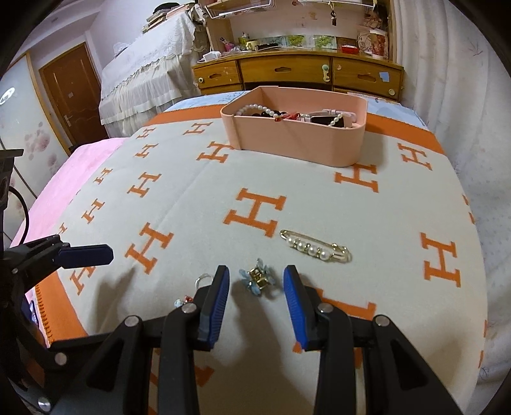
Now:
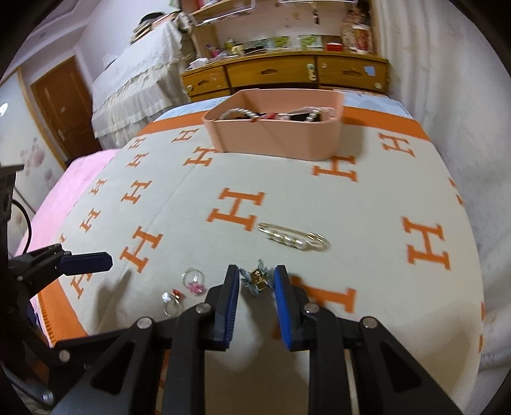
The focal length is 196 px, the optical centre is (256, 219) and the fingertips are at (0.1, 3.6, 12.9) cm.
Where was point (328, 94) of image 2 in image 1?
[351, 99]
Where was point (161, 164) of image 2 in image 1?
[172, 157]
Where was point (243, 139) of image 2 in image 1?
[263, 137]
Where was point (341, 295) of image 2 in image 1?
[361, 309]
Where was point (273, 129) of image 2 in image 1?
[295, 130]
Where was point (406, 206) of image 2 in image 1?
[423, 220]
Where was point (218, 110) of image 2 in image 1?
[236, 105]
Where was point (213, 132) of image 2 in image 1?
[230, 128]
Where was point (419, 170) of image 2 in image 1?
[436, 184]
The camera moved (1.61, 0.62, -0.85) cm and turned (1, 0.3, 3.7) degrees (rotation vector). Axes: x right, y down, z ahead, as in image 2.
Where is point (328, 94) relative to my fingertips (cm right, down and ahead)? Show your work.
Match in image 1: (351, 99)
Lens distortion: too large to triangulate
Depth by eye ≈ 22.6 cm
Right of the camera ≈ 10.5 cm
Down from the camera ≈ -18.1 cm
Offset = (right, down, depth) - fingertips = (10.5, -18.1, 22.6) - (0.1, 3.6, 12.9) = (10.4, -21.7, 9.7) cm
Between the fingers? no
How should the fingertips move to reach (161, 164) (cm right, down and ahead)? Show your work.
Match in image 1: (172, 157)
Lens distortion: too large to triangulate
Depth by eye ≈ 27.1 cm
Right of the camera ≈ -14.8 cm
Down from the camera ≈ -8.6 cm
Offset = (right, down, depth) - fingertips = (-14.8, -8.6, 27.1) - (0.1, 3.6, 12.9) = (-14.9, -12.2, 14.2) cm
Between the fingers? no
